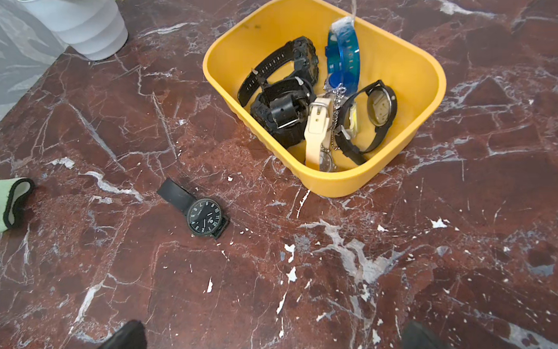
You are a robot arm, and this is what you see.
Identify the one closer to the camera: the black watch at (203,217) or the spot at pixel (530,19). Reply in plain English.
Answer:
The black watch at (203,217) is nearer.
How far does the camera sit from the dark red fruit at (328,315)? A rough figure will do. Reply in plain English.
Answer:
This photo doesn't show any dark red fruit.
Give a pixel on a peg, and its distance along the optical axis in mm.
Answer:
I can't see the peg here.
